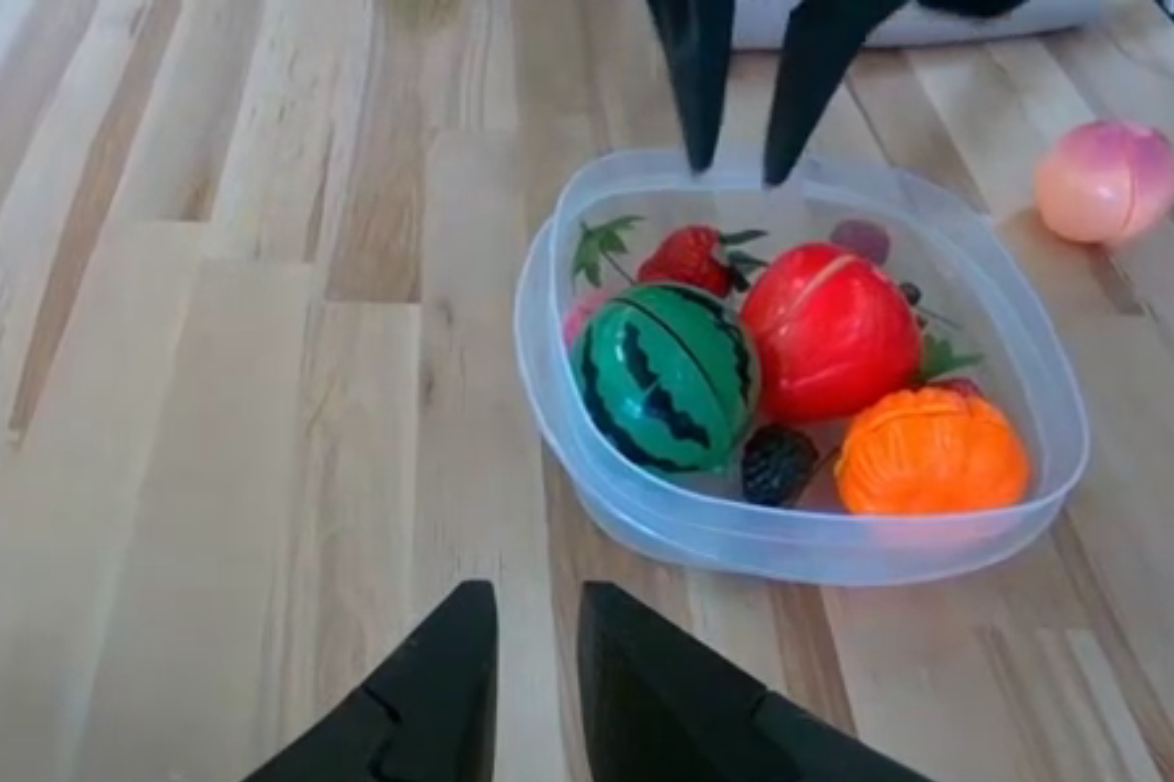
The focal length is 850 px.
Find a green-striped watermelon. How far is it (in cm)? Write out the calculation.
Pixel: (662, 354)
Edge pixels: (614, 297), (723, 460)
Span in the image = sqrt((723 - 614)**2 + (460 - 297)**2) = 196 px
Real span ~ 5.6 cm
Depth = focal length * real span / span in the image = 850 * 5.6 / 196 = 24.3 cm
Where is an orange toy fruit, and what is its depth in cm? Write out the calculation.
Pixel: (934, 459)
Edge pixels: (932, 388), (932, 513)
Span in the image = 513 - 388 = 125 px
Real span ~ 3.7 cm
Depth = focal length * real span / span in the image = 850 * 3.7 / 125 = 25.2 cm
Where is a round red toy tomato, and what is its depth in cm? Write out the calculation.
Pixel: (824, 312)
Edge pixels: (812, 243), (850, 414)
Span in the image = sqrt((850 - 812)**2 + (414 - 243)**2) = 175 px
Real span ~ 5.6 cm
Depth = focal length * real span / span in the image = 850 * 5.6 / 175 = 27.2 cm
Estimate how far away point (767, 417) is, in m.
0.269
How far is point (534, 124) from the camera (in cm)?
40.7
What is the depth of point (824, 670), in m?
0.257
